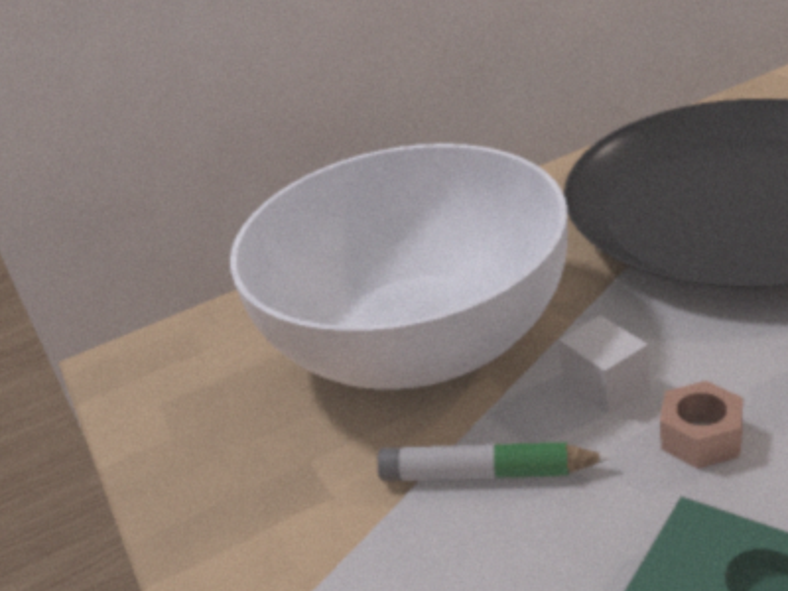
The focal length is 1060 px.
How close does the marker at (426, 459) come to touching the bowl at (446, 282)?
28 mm
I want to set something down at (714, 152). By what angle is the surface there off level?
0°
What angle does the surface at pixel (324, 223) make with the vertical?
21°
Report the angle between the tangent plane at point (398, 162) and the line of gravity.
3°
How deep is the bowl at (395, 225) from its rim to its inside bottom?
61 mm
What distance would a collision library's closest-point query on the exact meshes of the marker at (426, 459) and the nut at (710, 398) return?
23 mm
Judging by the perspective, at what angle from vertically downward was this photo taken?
56°
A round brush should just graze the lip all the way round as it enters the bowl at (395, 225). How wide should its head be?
157 mm
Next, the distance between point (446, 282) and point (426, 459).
141 mm
